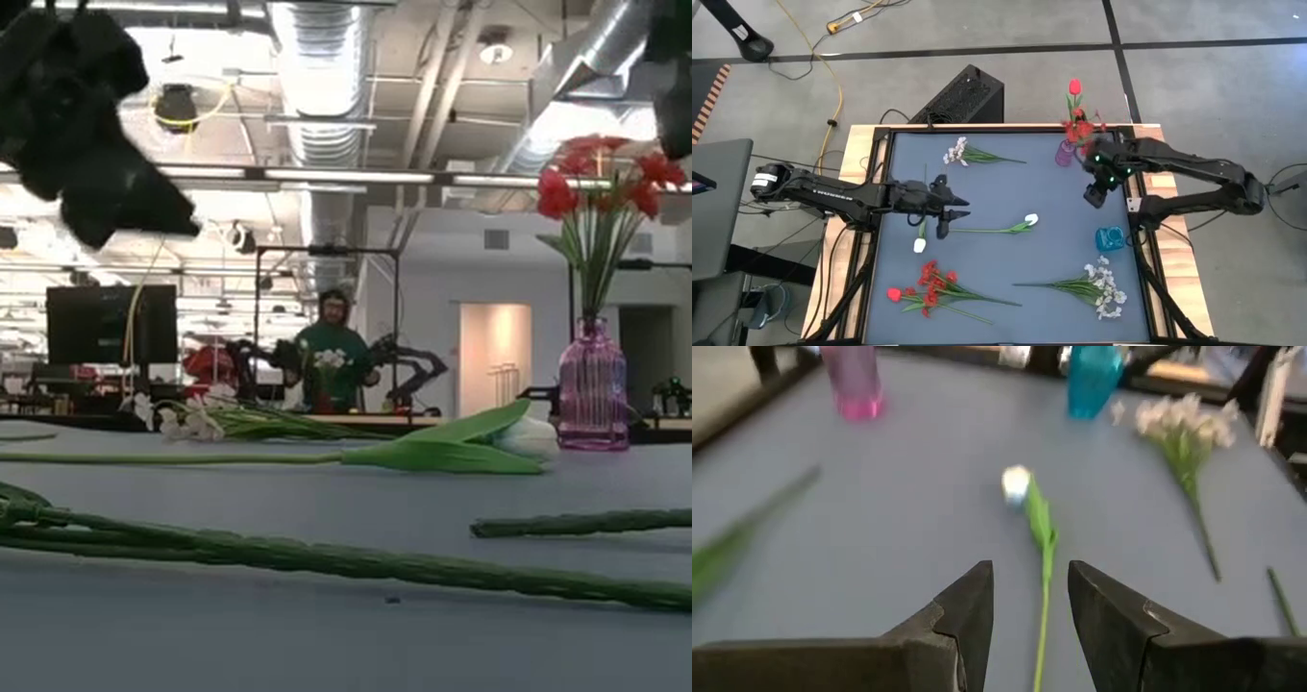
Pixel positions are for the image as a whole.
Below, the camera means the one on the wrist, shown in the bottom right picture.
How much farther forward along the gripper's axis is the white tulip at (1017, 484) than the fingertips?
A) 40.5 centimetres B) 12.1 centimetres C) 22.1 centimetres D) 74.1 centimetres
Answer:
C
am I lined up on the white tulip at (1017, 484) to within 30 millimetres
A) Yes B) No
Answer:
A
